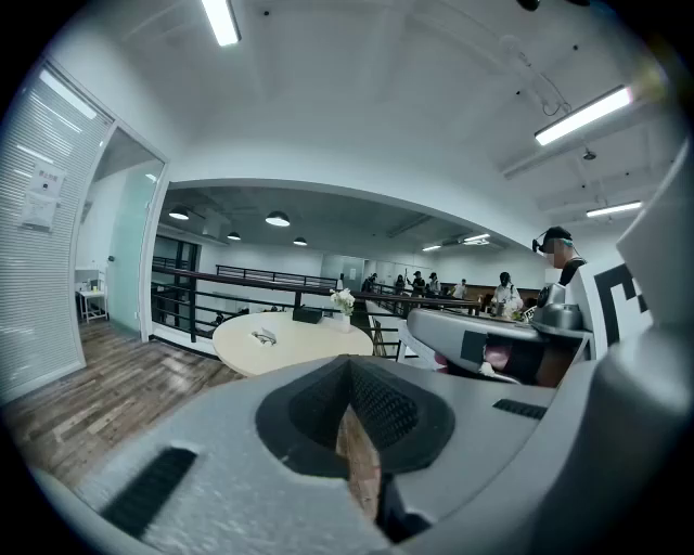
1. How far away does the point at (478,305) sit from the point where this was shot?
Roughly 2005 millimeters from the viewpoint.
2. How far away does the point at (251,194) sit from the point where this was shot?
Roughly 3835 millimeters from the viewpoint.
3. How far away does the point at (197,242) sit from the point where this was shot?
Roughly 4106 millimeters from the viewpoint.
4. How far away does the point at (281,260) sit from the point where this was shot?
Roughly 5817 millimeters from the viewpoint.
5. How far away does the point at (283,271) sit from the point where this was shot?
Roughly 5881 millimeters from the viewpoint.
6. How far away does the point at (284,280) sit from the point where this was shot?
Roughly 6082 millimeters from the viewpoint.
